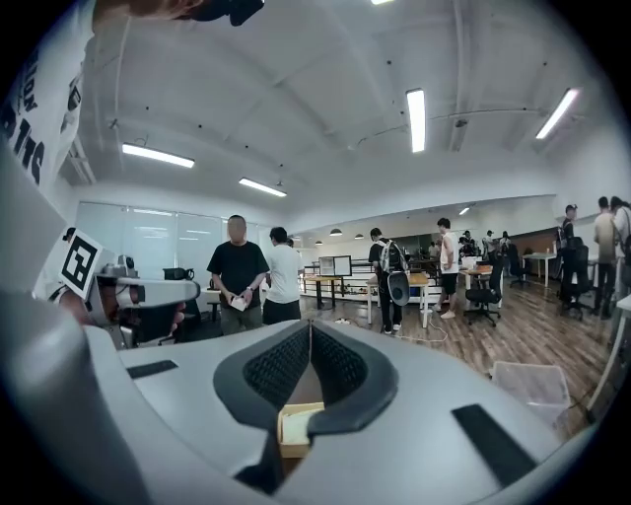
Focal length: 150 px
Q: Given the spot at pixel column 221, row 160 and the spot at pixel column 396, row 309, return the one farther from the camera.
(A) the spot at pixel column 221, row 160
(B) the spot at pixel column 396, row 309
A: A
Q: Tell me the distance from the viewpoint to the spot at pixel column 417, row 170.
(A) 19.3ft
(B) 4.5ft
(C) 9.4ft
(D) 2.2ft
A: C
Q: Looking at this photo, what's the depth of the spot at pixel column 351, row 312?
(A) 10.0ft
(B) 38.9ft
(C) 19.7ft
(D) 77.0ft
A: A
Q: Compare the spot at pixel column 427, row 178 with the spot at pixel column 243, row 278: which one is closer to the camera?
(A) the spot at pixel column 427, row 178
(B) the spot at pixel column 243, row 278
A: B
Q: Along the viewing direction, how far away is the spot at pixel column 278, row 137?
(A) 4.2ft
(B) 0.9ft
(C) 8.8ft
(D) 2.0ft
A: C
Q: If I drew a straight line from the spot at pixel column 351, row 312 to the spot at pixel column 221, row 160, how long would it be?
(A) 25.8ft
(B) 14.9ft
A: B
